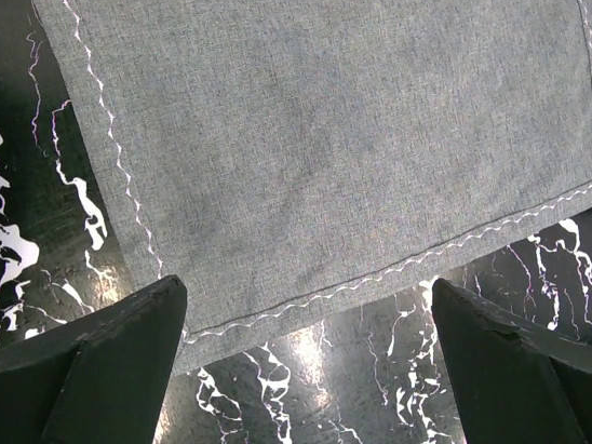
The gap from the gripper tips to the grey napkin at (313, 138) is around 0.216 m.
